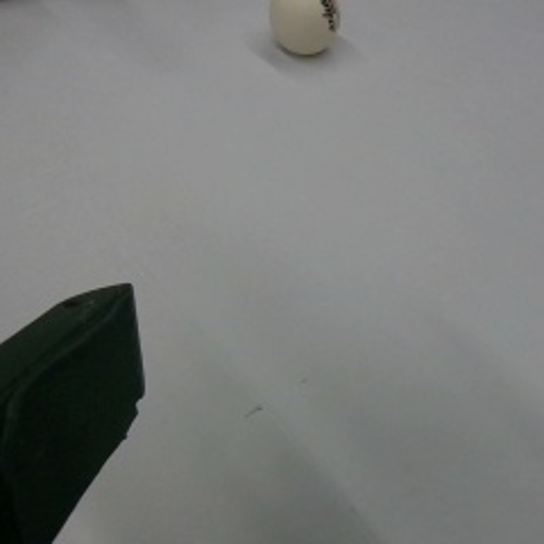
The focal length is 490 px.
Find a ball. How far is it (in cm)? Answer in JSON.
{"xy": [304, 23], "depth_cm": 26.1}
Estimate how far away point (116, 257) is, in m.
0.19
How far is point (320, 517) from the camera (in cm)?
14.2
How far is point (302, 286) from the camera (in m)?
0.19
